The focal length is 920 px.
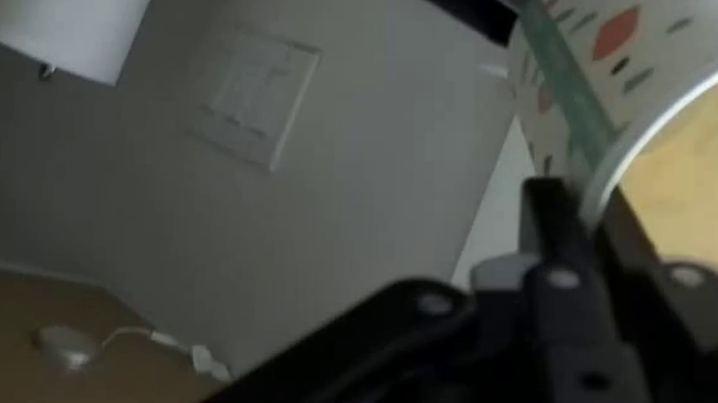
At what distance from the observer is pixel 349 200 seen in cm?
75.2

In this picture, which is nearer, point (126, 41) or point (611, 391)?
point (611, 391)

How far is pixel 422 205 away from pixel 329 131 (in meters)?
0.13

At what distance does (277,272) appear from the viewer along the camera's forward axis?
2.597 ft

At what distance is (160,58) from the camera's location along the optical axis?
3.233 feet

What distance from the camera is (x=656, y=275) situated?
12.7 centimetres

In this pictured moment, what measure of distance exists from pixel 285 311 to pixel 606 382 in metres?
0.69

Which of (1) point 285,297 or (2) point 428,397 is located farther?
(1) point 285,297

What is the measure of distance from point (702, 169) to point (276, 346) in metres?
0.59

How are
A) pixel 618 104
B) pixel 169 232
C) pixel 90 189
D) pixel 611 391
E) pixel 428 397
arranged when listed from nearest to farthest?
pixel 611 391 < pixel 428 397 < pixel 618 104 < pixel 169 232 < pixel 90 189

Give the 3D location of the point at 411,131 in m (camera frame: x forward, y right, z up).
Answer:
(0.720, 0.042, 0.056)

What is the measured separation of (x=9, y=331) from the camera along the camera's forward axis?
75.1 centimetres

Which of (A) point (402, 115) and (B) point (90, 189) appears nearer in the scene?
(A) point (402, 115)

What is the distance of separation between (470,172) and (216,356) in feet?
0.98

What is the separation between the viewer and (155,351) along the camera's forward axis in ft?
2.65

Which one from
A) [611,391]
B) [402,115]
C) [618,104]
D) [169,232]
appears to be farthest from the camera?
[169,232]

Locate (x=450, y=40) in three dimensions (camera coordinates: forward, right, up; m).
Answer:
(0.712, 0.072, 0.127)

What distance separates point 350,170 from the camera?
0.76m

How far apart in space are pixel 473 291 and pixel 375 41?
653 millimetres

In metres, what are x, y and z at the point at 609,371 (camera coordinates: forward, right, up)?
(0.098, 0.027, -0.018)

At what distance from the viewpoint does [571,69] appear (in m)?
0.18

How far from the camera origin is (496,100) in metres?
0.67

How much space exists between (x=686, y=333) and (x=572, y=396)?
0.03 metres
